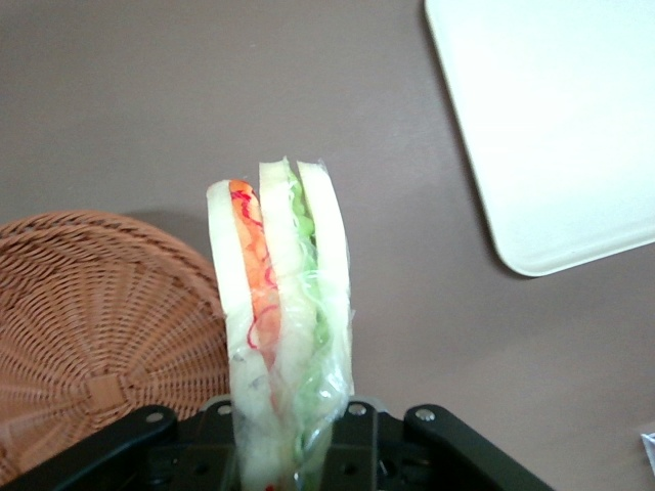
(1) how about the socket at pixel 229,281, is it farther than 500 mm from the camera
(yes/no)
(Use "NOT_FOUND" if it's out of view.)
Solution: NOT_FOUND
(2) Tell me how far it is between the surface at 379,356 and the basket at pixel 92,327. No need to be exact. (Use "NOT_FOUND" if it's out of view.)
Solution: approx. 239 mm
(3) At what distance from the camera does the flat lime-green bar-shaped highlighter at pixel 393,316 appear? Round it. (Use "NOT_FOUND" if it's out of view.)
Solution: NOT_FOUND
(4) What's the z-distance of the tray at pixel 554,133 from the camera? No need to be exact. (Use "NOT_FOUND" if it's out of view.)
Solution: approx. 327 mm
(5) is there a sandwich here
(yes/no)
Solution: yes
